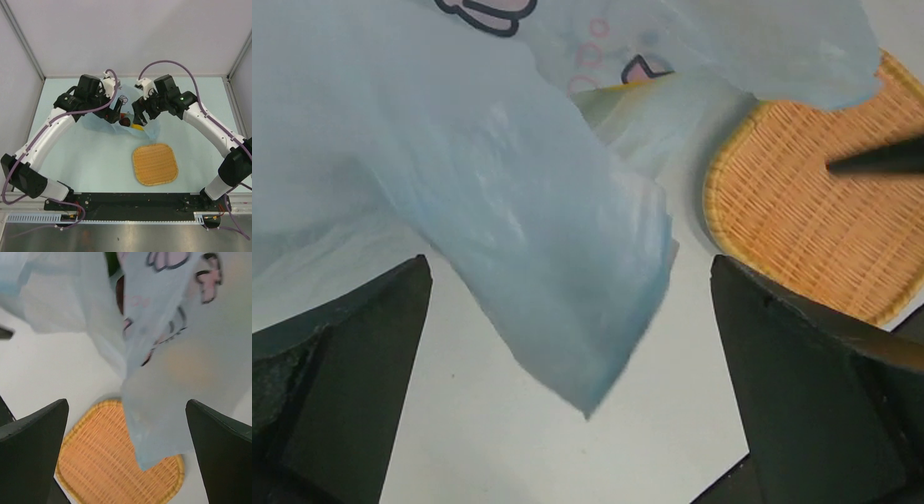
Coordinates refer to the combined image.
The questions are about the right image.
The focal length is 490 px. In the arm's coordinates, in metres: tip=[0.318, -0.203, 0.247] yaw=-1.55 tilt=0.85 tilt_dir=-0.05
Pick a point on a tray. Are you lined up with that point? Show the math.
Tray: at (807, 217)
Where the gripper would land if lowered vertically: (545, 217)
Error right in the image: about 0.212 m
Error up in the image: about -0.003 m
Image right, in the arm's axes = (cos(yaw), sin(yaw)) = (cos(-1.55), sin(-1.55)) = (0.021, -1.000)
Image up, in the arm's axes = (-sin(yaw), cos(yaw)) = (1.000, 0.021)
Move = error right * image right + error up * image up = 0.212 * (0.021, -1.000) + (-0.003) * (1.000, 0.021) = (0.001, -0.212) m
Goal = tip + move = (0.318, -0.203) + (0.001, -0.212) = (0.319, -0.415) m
Length of the move = sqrt(0.001^2 + (-0.212)^2) = 0.212 m
Lined up (within 0.02 m)? 0.212 >= 0.02, so no
